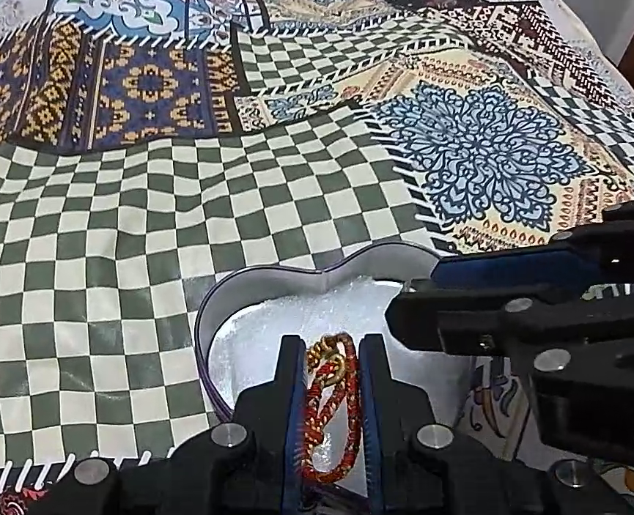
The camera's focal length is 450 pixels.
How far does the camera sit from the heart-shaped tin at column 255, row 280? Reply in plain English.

The image puts the heart-shaped tin at column 255, row 280 at a depth of 17.1 cm.

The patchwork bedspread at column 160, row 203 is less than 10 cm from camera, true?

No

